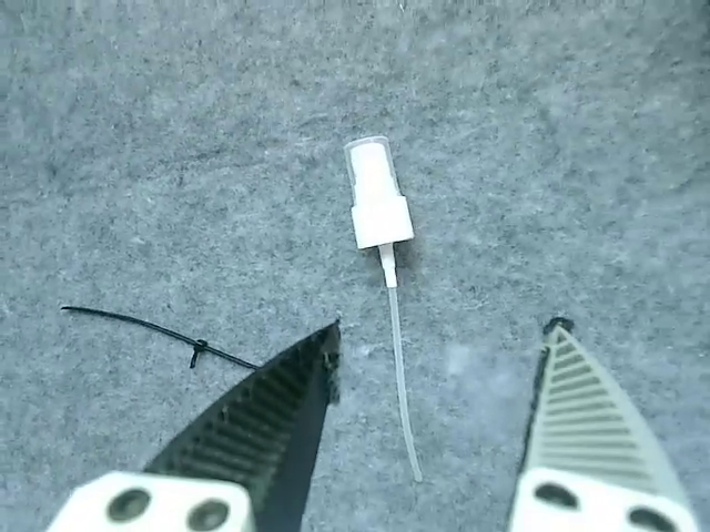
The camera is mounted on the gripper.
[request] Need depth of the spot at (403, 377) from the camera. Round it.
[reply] 21 centimeters.
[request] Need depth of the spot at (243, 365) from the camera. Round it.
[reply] 23 centimeters.
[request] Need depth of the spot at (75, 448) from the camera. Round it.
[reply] 26 centimeters.
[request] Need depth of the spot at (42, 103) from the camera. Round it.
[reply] 24 centimeters.
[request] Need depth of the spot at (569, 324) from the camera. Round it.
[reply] 19 centimeters.
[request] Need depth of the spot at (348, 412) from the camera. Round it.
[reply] 22 centimeters.
